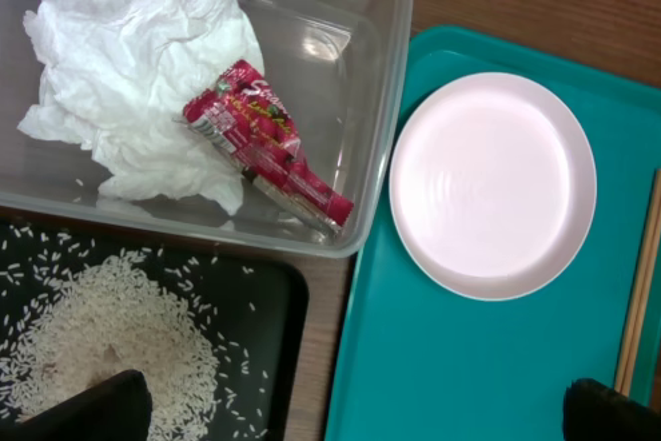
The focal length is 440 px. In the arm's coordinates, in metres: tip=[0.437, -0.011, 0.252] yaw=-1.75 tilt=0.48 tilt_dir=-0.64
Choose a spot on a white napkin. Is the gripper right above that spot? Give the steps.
White napkin: pixel (134, 54)
Spot straight below the gripper: (284, 273)
Offset right in the image ≈ -0.103 m
Offset up in the image ≈ 0.151 m
Image right, in the arm's axes = (cos(yaw), sin(yaw)) = (cos(-1.75), sin(-1.75)) = (-0.178, -0.984)
Image up, in the arm's axes = (-sin(yaw), cos(yaw)) = (0.984, -0.178)
Move = offset right · image right + offset up · image up = -0.103 · (-0.178, -0.984) + 0.151 · (0.984, -0.178) = (0.167, 0.074) m
Goal = tip + move = (0.437, -0.011) + (0.167, 0.074) = (0.604, 0.063) m
Distance to move = √(0.167² + 0.074²) = 0.183 m
Lined up (within 0.02 m)? 0.183 ≥ 0.02, so no
